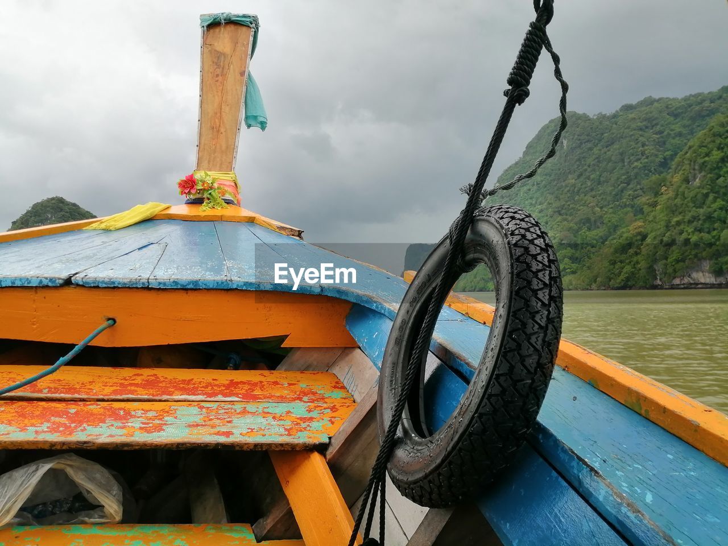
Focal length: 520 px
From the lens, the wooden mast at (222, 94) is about 8.9 feet away.
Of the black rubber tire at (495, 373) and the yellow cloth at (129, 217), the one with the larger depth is the yellow cloth.
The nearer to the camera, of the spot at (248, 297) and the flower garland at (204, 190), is the spot at (248, 297).
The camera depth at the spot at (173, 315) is 4.1 feet.
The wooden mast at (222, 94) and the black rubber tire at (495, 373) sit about 8.1 feet from each other.
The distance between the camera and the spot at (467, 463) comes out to 2.2 feet.
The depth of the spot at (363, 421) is 3.1 feet.
